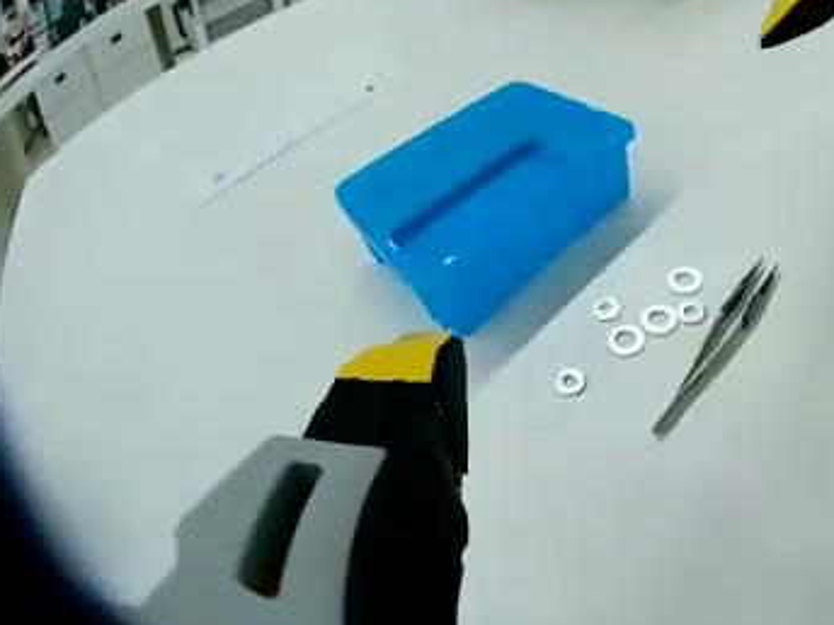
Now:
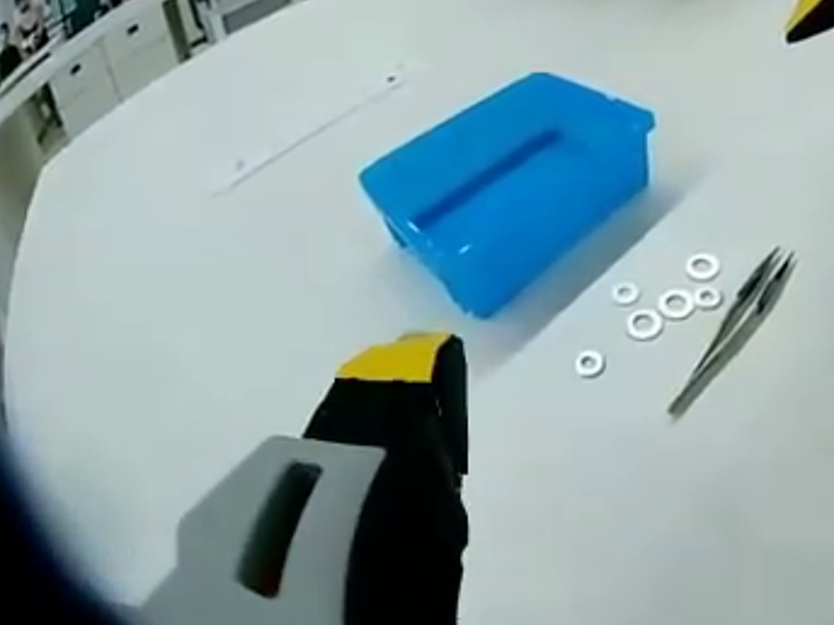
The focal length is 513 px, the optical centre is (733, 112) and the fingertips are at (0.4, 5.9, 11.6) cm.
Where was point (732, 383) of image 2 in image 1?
[718, 398]
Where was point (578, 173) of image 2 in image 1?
[557, 184]
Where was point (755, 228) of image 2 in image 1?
[737, 240]
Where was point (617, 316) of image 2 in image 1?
[598, 332]
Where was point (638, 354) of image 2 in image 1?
[621, 372]
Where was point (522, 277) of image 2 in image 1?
[504, 290]
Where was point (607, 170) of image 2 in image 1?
[587, 181]
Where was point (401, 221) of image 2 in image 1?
[377, 237]
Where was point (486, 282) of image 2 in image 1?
[467, 296]
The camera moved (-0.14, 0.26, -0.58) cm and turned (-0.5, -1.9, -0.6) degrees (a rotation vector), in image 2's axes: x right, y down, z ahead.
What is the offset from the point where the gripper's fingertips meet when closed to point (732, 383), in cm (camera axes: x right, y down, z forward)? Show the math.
In image 1: (718, 398)
Lens distortion: too large to triangulate
Depth ≈ 21.9 cm
Right of the camera ≈ -0.1 cm
Down from the camera ≈ 12.9 cm
From the fingertips = (right, down, depth) − fingertips = (-0.1, 12.9, 21.9) − (0.4, 5.9, 11.6) = (-0.5, 7.0, 10.3) cm
If I closed now, would that point be between the fingertips? no
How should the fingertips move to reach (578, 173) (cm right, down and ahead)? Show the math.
In image 1: (557, 184)
Lens distortion: small
Without the rotation = (557, 184) rotated by (0.5, 1.9, 0.6) degrees = (575, 177)
Disparity in y = 177 − 173 = 4 px, too small to triangulate
Depth ≈ 27.7 cm
Right of the camera ≈ -8.7 cm
Down from the camera ≈ 3.4 cm
From the fingertips = (right, down, depth) − fingertips = (-8.7, 3.4, 27.7) − (0.4, 5.9, 11.6) = (-9.1, -2.5, 16.1) cm
If I closed now, would that point be between the fingertips? no
